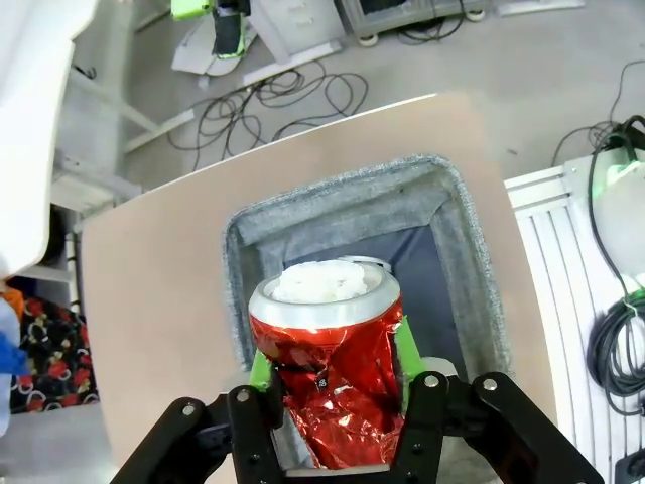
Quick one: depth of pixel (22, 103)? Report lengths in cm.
about 69.3 centimetres
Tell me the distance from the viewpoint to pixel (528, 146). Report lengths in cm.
about 114.8 centimetres
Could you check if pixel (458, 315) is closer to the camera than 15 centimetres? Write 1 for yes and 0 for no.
0
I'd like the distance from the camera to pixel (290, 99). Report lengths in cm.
about 147.1 centimetres
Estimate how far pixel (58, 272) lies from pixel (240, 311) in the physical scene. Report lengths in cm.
about 170.9 centimetres
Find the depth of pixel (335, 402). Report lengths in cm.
about 11.7 centimetres
